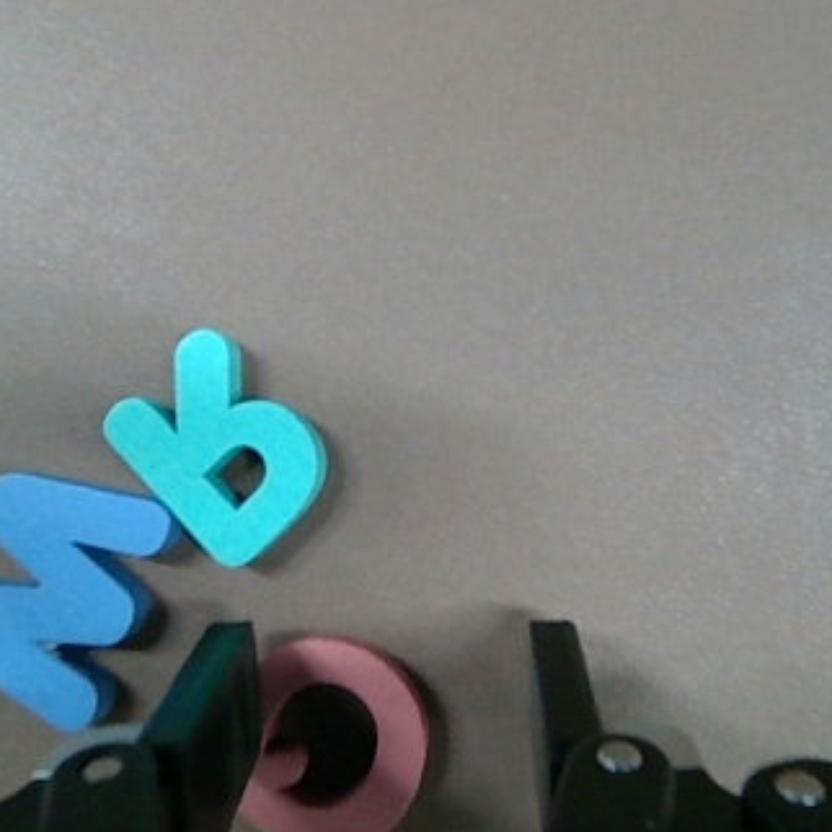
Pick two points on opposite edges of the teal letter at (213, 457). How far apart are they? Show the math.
Real size ≈ 2.4 cm
Endpoints: (164, 505), (271, 401)
Size in the image = √((271 − 164)² + (505 − 401)²) = 149 px
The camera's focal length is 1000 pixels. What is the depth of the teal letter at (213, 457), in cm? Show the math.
Depth = focal length × real size ÷ size in the image = 1000 × 2.4 ÷ 149 = 16.1 cm
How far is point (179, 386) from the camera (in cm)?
16.6
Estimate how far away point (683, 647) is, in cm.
16.3
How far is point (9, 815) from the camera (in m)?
0.113
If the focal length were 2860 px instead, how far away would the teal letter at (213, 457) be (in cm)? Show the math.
Depth = focal length × real size ÷ size in the image = 2860 × 2.4 ÷ 149 = 46.1 cm
